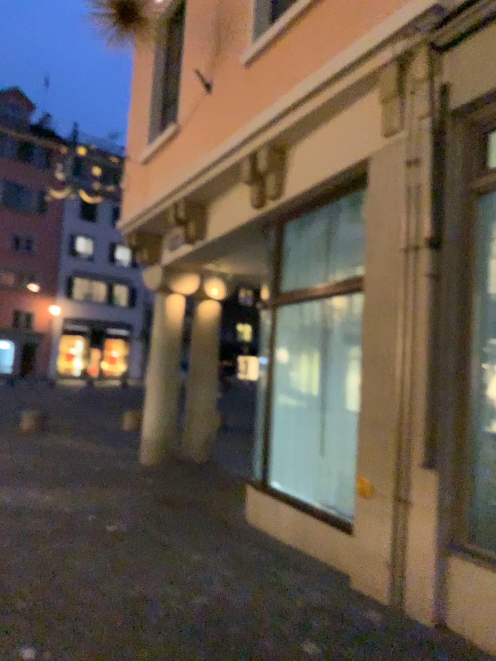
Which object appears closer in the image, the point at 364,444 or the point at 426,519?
the point at 426,519

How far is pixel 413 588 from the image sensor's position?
3119 millimetres

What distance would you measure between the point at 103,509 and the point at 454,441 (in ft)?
10.5

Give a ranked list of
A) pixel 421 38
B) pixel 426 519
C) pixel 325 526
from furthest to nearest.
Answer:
pixel 325 526, pixel 421 38, pixel 426 519

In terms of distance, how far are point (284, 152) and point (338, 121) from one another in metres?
0.75

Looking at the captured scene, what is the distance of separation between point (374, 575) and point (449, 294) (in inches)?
68.5

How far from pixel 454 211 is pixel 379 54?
125 cm

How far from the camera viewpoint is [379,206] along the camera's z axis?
366 centimetres

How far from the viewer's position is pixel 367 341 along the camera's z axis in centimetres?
362

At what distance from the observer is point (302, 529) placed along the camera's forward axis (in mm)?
4285

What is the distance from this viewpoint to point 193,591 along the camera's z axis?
3326 millimetres

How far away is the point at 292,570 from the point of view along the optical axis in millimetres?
3809

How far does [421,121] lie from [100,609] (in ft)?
10.9

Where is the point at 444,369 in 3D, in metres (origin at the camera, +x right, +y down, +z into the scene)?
(1.11, 0.26, 3.14)

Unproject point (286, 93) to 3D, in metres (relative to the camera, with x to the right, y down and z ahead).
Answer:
(0.32, -1.85, 4.48)

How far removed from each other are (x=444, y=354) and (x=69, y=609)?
2484 millimetres

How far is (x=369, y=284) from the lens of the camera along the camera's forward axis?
3.64 metres

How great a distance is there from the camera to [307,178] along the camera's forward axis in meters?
4.58

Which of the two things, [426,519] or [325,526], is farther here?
[325,526]

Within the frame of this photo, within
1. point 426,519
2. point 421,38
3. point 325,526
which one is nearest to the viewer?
point 426,519

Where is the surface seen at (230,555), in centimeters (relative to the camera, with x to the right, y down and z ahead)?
(-12, 168, 405)

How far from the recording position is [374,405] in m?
3.50
